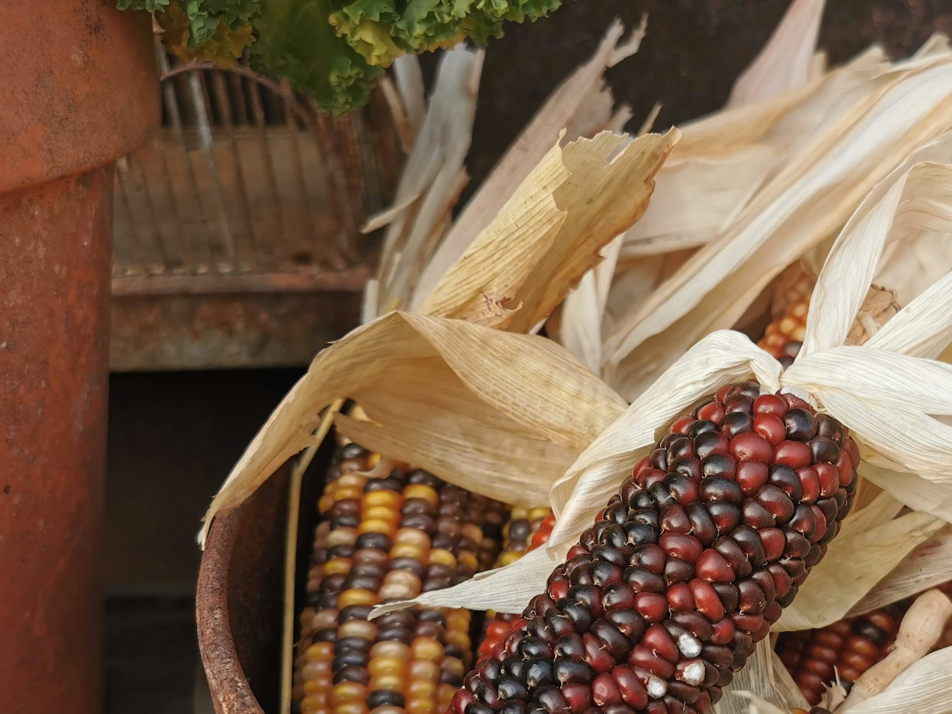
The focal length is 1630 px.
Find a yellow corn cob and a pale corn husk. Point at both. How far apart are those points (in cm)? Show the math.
Yellow corn cob: at (396, 645), depth ~ 46.0 cm
Pale corn husk: at (468, 344), depth ~ 45.1 cm
Offset in the image plane ~ 8.7 cm
Depth offset = 46.0 - 45.1 = 0.9 cm
Distance = sqrt(offset in the image plane**2 + depth offset**2) = sqrt(8.7**2 + 0.9**2) = 8.7 cm
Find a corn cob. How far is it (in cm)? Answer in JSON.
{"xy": [625, 648], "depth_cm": 39.7}
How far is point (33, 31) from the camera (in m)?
0.410
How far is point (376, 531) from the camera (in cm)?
48.0
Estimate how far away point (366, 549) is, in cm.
47.7
